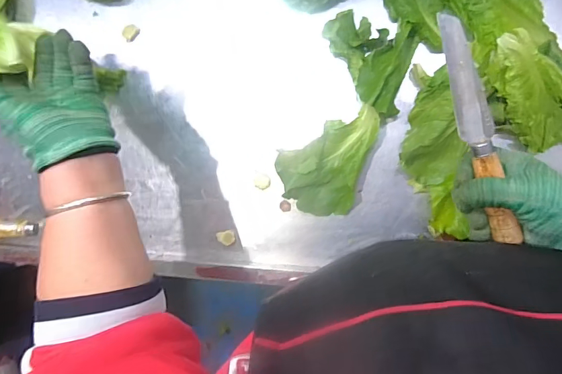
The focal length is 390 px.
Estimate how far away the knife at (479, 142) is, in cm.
33.3
